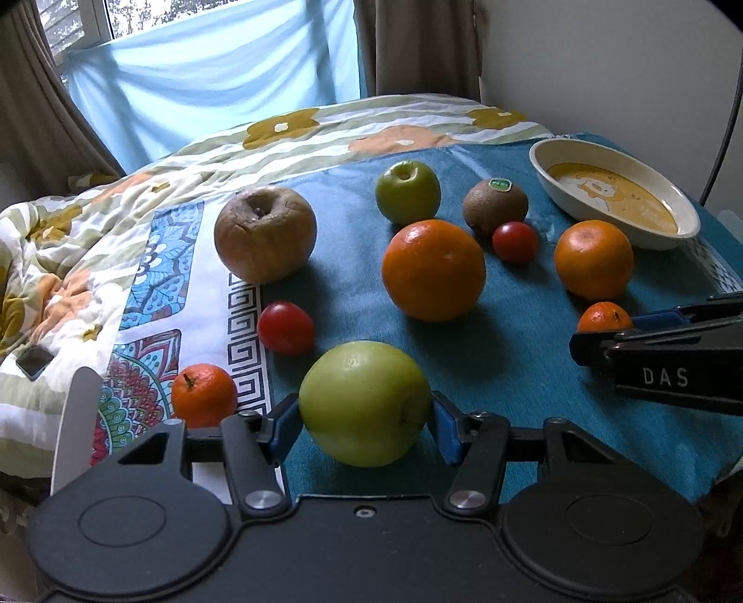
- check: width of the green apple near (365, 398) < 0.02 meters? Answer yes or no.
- No
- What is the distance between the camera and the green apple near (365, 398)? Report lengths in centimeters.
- It's about 11.9 centimeters away.
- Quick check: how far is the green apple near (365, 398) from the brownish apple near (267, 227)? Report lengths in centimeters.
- 13.9 centimeters
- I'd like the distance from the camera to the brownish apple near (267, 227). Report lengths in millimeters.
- I'd say 208 millimeters.
